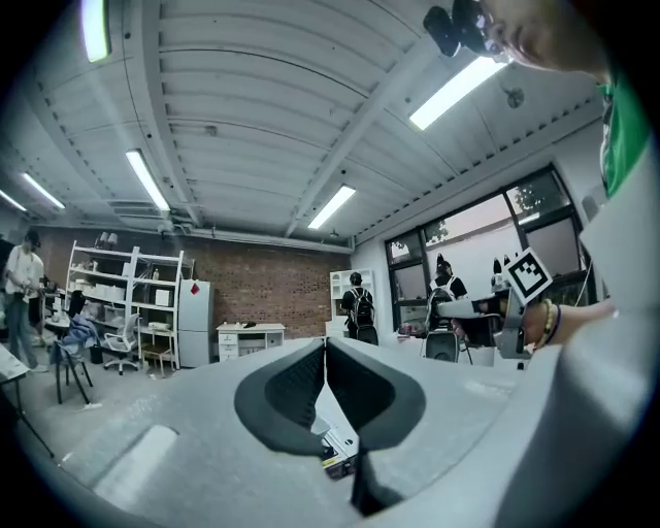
Need the closer of point (400, 298) and point (194, 322) to the camera.
point (194, 322)
Out of point (301, 193) and point (420, 234), which is closer in?
point (301, 193)
I need to know: is point (208, 322) over 5.2 ft from the camera?
yes
